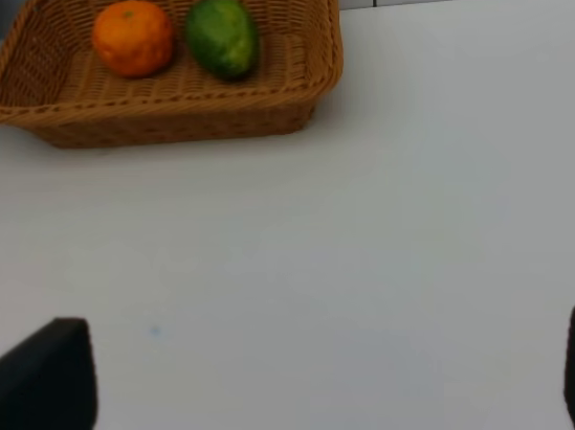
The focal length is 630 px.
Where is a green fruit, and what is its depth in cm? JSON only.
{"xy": [222, 35], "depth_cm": 55.6}
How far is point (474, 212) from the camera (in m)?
0.462
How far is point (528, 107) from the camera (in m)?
0.537
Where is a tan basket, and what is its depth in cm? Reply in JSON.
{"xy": [48, 85], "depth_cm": 58.7}
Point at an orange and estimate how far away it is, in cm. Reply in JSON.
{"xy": [132, 38], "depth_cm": 56.8}
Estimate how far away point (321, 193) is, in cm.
48.8
